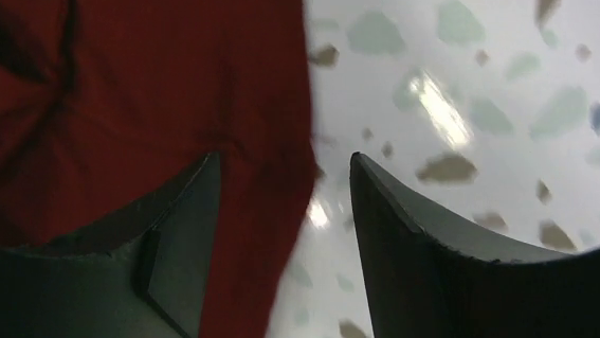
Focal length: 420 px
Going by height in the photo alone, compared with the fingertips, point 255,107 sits higher.
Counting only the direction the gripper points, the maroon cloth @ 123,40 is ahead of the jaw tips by 6.4 cm.
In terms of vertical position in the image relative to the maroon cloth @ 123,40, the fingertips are further down.
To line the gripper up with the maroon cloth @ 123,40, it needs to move 7.3 cm left.
